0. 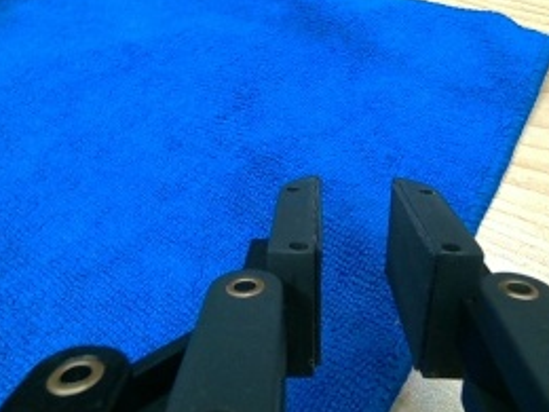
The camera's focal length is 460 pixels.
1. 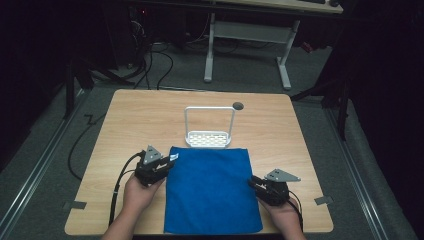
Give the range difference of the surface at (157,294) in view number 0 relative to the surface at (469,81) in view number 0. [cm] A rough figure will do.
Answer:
-3 cm
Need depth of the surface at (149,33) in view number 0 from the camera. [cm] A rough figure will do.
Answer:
22 cm
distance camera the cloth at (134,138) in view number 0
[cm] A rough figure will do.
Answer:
18 cm
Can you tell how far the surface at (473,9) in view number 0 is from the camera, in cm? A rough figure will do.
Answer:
20 cm
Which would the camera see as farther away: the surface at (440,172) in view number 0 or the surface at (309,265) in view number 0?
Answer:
the surface at (440,172) in view number 0
